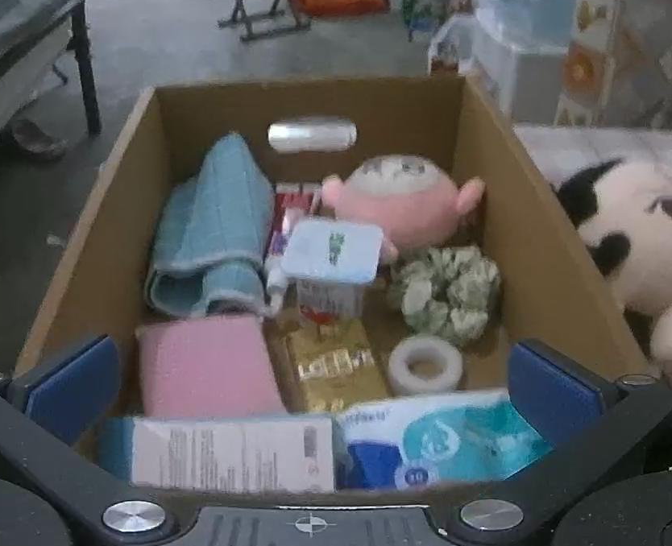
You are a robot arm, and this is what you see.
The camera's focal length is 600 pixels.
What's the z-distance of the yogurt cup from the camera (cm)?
Roughly 38.8 cm.
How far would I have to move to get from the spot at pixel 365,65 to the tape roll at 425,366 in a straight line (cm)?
Estimated: 162.8 cm.
